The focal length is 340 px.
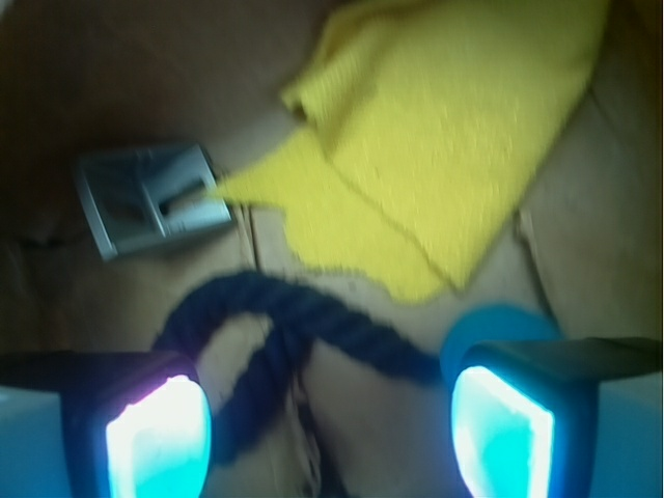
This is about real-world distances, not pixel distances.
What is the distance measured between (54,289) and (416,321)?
183mm

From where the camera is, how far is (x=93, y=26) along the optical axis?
0.334 feet

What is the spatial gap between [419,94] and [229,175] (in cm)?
8.9

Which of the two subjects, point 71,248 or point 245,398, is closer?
point 245,398

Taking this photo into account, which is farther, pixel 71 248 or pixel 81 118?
pixel 71 248

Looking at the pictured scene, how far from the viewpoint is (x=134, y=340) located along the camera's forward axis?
16.2 cm

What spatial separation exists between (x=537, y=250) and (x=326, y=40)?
12.0cm

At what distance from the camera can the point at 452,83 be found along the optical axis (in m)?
0.128

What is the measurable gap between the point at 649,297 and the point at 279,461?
165 millimetres

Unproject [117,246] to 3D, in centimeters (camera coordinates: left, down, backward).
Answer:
(7.2, -0.3, -12.2)

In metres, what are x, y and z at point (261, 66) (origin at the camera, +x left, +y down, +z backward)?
(0.023, -0.079, -0.141)

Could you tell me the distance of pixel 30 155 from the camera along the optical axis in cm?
12.2

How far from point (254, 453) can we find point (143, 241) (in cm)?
9.8

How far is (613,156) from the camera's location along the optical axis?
0.136 meters

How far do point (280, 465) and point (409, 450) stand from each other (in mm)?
53

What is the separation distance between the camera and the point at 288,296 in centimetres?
12.5

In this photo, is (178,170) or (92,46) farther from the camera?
(178,170)

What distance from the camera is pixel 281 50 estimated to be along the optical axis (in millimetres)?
137

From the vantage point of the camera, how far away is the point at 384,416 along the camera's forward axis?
0.140 meters

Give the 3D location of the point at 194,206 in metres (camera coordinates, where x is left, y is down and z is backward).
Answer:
(0.056, -0.022, -0.156)

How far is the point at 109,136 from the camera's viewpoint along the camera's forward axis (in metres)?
0.135
